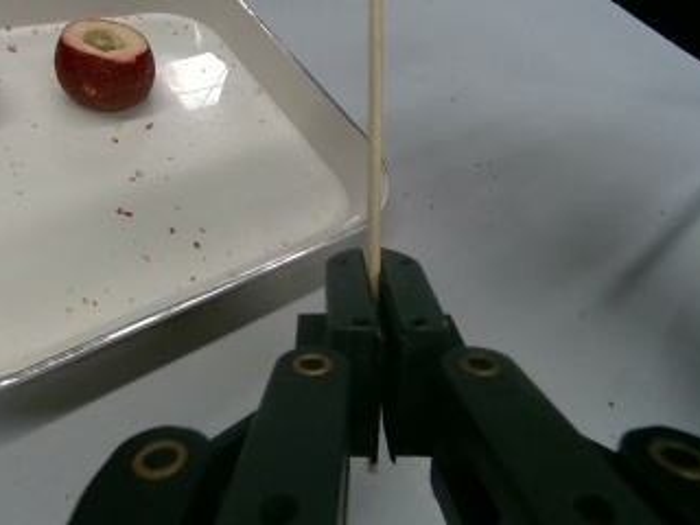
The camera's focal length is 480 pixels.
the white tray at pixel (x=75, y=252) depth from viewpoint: 5 in
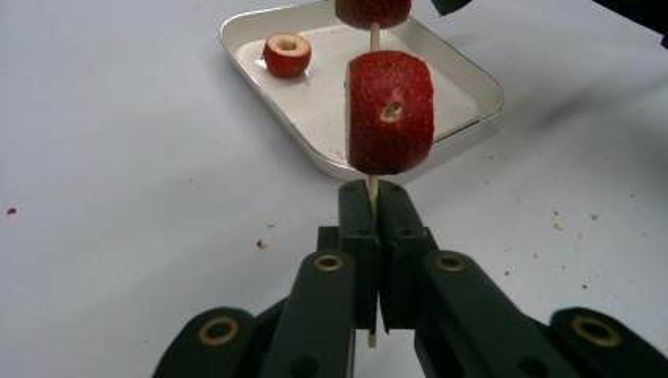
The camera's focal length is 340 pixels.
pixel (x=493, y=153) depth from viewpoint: 8 in
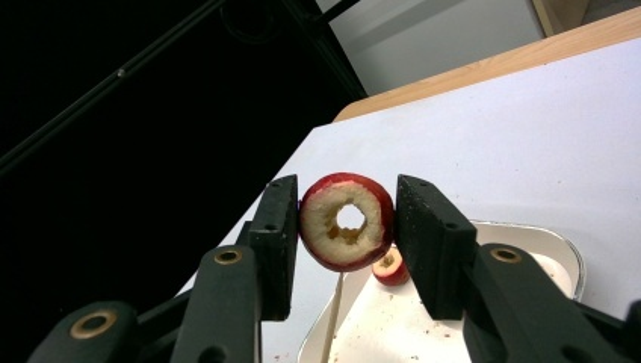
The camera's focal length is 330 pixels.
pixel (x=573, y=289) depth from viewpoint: 6 in
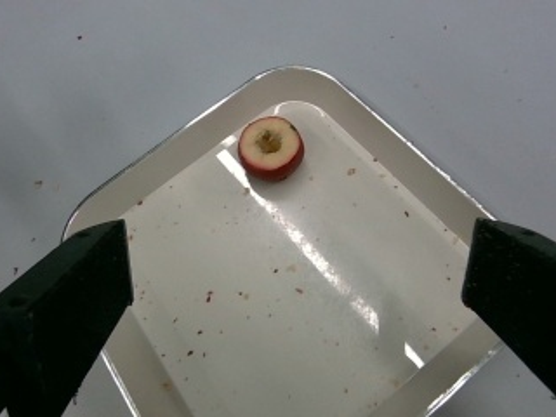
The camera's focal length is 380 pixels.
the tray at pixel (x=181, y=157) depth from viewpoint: 7 in
